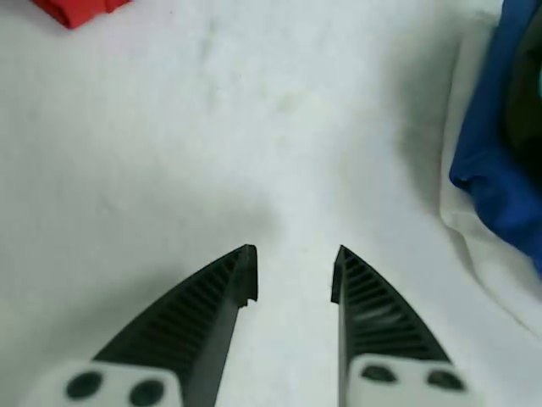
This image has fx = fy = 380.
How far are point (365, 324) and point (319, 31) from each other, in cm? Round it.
The distance is about 13 centimetres.
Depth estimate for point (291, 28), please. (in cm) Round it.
The camera is 17 centimetres from point (291, 28).
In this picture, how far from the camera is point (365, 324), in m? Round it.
Estimated at 0.09 metres.
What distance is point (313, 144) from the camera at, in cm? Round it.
16 centimetres, roughly.
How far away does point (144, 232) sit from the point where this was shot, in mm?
Somewhere near 137 millimetres.
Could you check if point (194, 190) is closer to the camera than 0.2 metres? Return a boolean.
True
